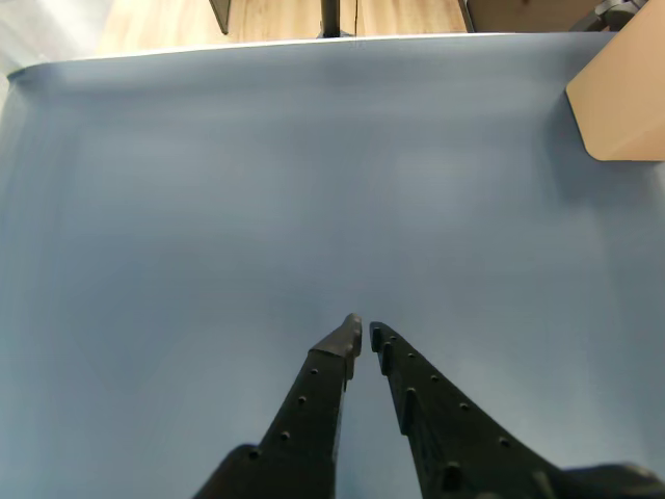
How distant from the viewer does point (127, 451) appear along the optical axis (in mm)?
168

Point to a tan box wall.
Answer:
(622, 98)

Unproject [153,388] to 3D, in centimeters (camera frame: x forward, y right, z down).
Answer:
(17.5, -11.8, 9.5)

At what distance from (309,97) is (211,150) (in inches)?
3.70

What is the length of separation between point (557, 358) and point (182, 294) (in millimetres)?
267

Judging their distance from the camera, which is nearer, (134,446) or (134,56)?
(134,446)

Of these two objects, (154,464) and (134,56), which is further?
(134,56)

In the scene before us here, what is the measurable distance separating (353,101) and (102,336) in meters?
0.27

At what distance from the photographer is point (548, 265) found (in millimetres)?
187

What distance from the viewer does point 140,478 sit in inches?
6.44

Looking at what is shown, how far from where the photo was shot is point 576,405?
6.57 inches

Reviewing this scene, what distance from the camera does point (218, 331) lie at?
182 mm

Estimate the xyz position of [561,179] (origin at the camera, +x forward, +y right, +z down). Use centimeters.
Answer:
(20.0, 18.6, -5.5)

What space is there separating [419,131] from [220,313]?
21.1cm

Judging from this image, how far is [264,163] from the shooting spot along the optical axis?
207 mm

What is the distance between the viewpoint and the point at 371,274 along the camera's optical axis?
18.7cm

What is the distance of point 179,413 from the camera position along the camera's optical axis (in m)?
0.17
